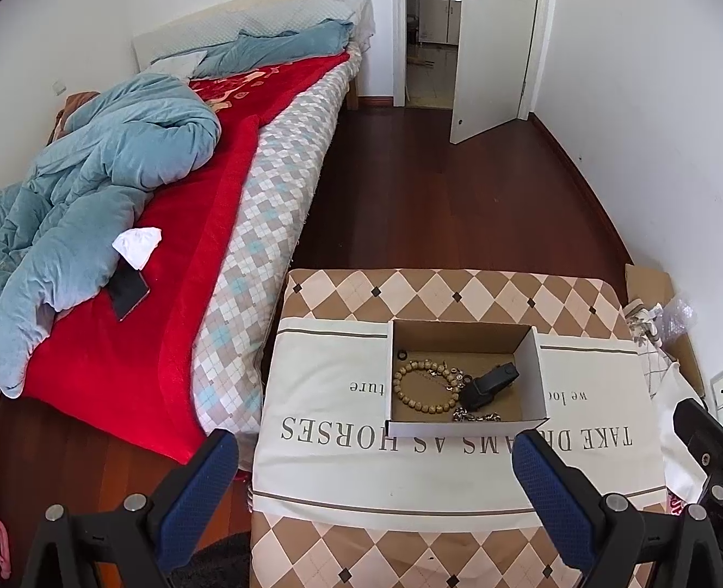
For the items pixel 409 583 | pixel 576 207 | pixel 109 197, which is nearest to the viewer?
pixel 409 583

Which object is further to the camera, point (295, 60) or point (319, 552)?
point (295, 60)

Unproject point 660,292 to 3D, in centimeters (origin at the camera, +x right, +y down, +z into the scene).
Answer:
(93.3, -4.1, 73.7)

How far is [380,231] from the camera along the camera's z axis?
4.063 feet

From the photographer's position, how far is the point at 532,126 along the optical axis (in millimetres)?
1889

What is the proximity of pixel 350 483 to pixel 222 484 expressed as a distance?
29.3 centimetres

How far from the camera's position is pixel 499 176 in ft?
4.812

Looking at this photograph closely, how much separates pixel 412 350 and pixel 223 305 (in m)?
0.282

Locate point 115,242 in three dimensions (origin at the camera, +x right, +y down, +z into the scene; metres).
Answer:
(-0.435, -0.106, 0.471)

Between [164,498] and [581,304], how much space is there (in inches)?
22.85

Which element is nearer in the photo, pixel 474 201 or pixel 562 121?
pixel 474 201

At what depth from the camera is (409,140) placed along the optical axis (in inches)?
66.54

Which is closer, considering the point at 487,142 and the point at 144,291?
the point at 144,291

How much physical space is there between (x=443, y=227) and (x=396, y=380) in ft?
3.129

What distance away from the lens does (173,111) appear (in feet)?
1.986

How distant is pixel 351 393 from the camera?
404 millimetres

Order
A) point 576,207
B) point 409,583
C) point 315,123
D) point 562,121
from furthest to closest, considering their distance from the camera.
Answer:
point 562,121 → point 576,207 → point 315,123 → point 409,583

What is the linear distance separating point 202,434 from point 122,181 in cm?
57.5

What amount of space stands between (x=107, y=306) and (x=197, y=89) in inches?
57.32

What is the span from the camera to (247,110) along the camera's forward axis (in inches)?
36.55

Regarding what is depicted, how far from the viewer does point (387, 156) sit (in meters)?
1.579

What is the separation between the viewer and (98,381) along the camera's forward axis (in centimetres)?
40.3

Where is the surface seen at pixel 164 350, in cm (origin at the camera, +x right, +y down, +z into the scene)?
(-27.0, 7.0, 39.4)
